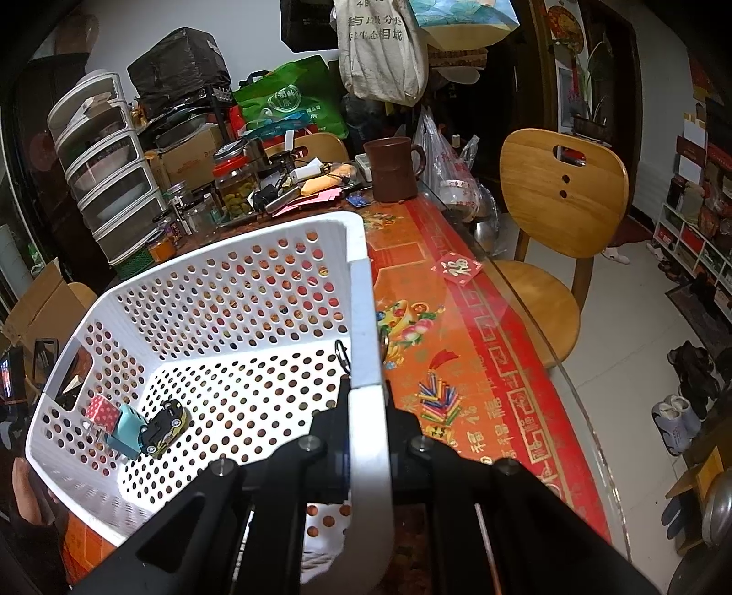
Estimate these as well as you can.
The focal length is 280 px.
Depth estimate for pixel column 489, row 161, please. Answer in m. ~0.776 m
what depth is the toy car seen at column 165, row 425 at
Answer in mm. ~203 mm
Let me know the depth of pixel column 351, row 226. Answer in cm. ~16.2 cm
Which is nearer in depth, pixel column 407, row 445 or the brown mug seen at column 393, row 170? pixel column 407, row 445
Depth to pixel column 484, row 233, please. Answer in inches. ~32.9 in
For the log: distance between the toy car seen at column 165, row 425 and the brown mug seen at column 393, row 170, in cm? ~50.8 cm
